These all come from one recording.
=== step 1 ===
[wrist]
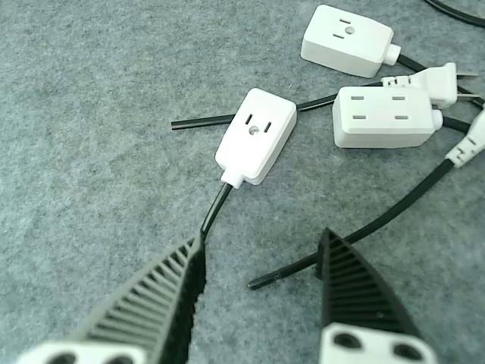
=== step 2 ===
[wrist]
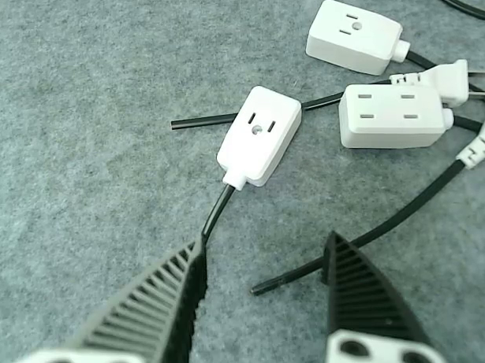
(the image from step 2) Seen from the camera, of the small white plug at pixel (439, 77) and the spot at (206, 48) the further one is the spot at (206, 48).
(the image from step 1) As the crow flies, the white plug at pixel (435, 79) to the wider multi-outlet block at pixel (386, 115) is 4 centimetres.
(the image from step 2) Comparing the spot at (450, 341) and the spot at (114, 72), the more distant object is the spot at (114, 72).
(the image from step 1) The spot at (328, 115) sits 21 centimetres from the camera.
